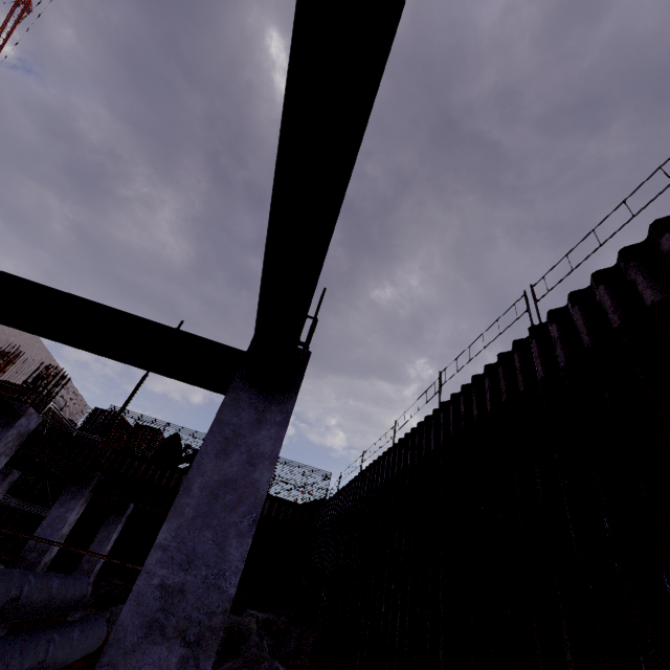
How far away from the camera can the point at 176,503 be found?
7.76 ft

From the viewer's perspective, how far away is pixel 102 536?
13688 millimetres

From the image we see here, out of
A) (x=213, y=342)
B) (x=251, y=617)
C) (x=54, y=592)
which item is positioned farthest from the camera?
(x=251, y=617)

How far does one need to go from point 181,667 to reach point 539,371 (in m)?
6.29

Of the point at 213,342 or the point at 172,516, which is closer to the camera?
the point at 172,516

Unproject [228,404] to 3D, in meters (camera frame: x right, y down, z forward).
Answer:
(-0.91, 0.60, 2.88)

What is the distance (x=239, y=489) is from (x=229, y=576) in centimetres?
53

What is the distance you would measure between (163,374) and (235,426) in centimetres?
109

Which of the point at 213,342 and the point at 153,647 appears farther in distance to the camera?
the point at 213,342

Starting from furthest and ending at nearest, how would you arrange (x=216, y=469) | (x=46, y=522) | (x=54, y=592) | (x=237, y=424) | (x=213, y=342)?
1. (x=46, y=522)
2. (x=54, y=592)
3. (x=213, y=342)
4. (x=237, y=424)
5. (x=216, y=469)

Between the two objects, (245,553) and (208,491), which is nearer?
(245,553)

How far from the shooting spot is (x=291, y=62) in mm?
1215

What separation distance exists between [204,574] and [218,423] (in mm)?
1019

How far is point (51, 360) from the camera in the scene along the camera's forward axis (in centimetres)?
4097

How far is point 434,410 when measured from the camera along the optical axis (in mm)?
9711

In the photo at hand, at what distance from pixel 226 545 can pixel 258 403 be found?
42.1 inches

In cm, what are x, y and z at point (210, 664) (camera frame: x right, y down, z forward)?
(-72, 191, 195)

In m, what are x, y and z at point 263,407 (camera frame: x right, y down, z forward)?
(-0.63, 0.64, 2.94)

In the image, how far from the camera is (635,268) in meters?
4.83

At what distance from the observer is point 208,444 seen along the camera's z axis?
8.69 ft

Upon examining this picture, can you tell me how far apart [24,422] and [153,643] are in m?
7.25

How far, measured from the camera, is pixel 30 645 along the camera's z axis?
4914 millimetres

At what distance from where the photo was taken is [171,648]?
194 cm
